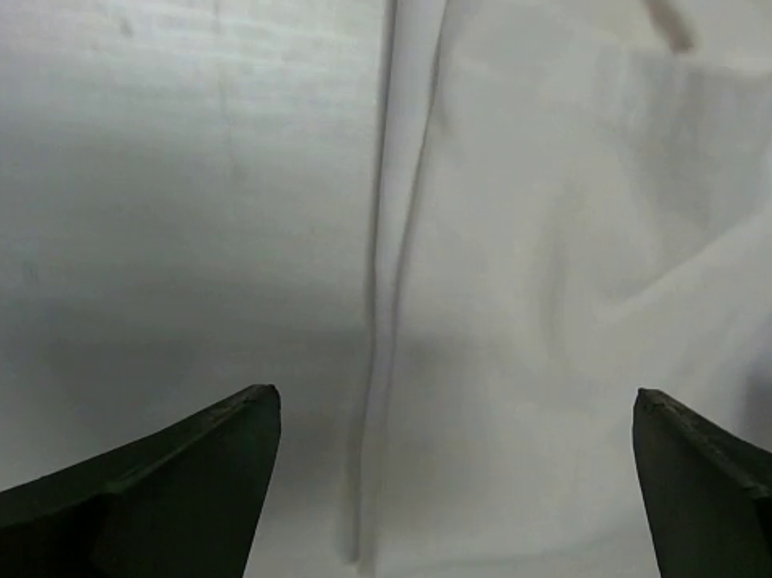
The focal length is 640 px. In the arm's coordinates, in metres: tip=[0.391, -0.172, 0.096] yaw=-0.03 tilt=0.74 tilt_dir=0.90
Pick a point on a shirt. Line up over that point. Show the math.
Shirt: at (617, 260)
Spot straight below the gripper: (346, 313)
Error right in the picture: about 0.116 m
Error up in the picture: about 0.008 m
Picture right, in the arm's axes = (cos(yaw), sin(yaw)) = (cos(-0.03), sin(-0.03)) = (1.000, -0.030)
Picture up, in the arm's axes = (-sin(yaw), cos(yaw)) = (0.030, 1.000)
Move = error right * picture right + error up * picture up = 0.116 * (1.000, -0.030) + 0.008 * (0.030, 1.000) = (0.116, 0.005) m
Target = tip + move = (0.391, -0.172) + (0.116, 0.005) = (0.507, -0.167) m
Distance to move = sqrt(0.116^2 + 0.005^2) = 0.116 m
Lined up already (within 0.02 m)? 0.116 >= 0.02, so no
